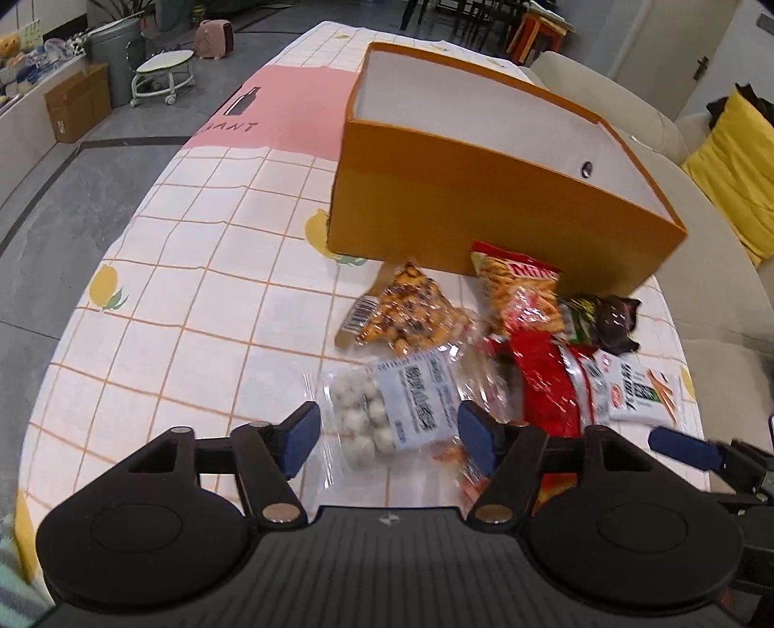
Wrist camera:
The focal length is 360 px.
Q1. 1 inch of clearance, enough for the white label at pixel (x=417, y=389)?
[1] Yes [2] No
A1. 2

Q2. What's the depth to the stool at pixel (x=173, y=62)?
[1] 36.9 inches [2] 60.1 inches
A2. 1

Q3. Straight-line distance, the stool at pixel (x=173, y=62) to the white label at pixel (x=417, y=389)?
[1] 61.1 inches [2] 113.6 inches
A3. 1

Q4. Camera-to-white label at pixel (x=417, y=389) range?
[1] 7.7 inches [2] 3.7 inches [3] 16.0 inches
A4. 1

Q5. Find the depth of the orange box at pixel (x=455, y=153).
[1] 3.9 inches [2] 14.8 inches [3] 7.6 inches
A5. 3

